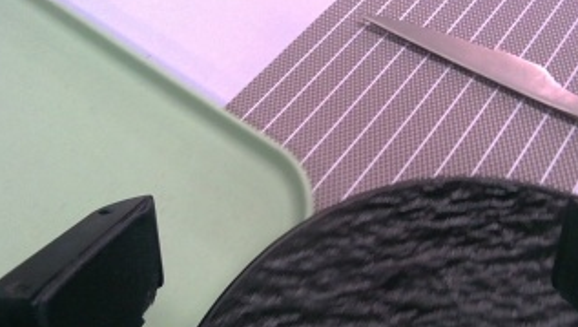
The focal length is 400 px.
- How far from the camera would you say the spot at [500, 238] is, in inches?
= 5.3
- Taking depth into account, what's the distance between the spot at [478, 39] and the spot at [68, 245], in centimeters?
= 20.7
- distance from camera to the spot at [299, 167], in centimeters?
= 16.4
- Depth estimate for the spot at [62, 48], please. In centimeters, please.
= 22.6
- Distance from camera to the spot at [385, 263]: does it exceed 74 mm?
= Yes
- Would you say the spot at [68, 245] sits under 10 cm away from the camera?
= Yes
